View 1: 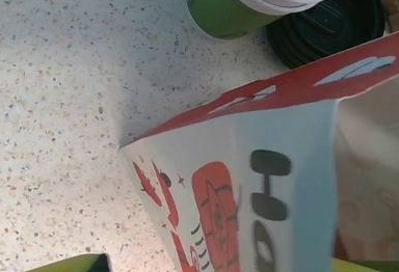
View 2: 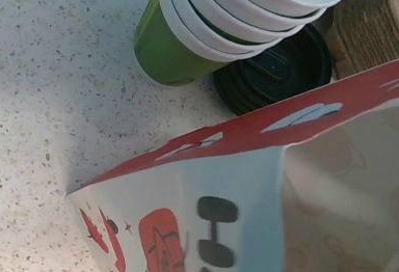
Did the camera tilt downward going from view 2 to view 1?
yes
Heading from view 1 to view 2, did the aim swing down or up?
up
